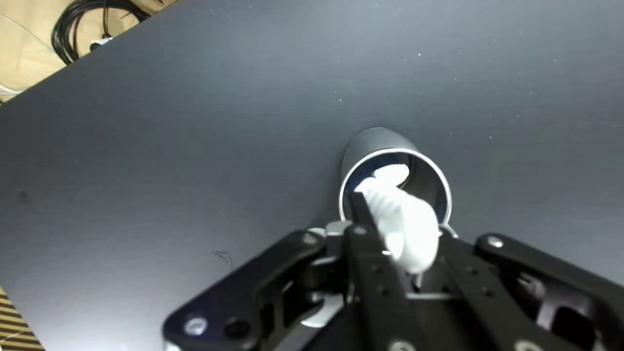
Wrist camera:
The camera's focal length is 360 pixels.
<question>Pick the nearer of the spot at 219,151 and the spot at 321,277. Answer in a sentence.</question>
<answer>The spot at 321,277 is in front.</answer>
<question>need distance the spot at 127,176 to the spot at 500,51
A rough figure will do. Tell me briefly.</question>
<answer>Close to 22 inches.</answer>
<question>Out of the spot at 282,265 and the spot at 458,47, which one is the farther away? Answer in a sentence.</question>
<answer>The spot at 458,47 is deeper.</answer>
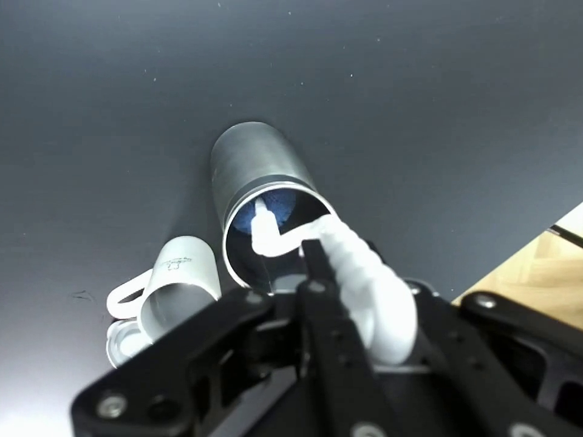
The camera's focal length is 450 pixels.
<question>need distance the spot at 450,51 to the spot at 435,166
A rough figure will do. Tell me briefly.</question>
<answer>Close to 5 inches.</answer>
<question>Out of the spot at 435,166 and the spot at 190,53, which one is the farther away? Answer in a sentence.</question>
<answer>The spot at 435,166 is deeper.</answer>
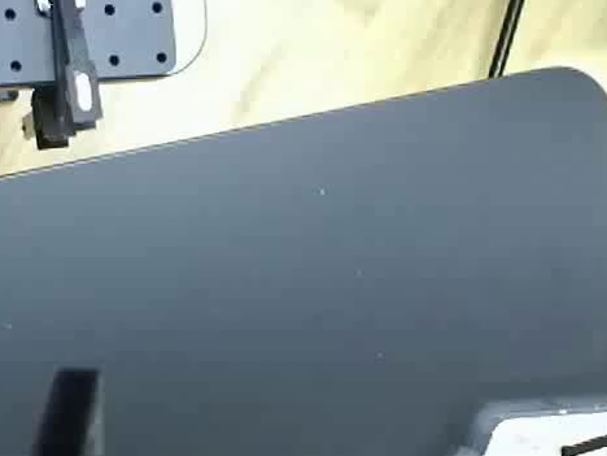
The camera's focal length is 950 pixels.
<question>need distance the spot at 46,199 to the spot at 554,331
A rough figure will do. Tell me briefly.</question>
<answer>Close to 16 inches.</answer>
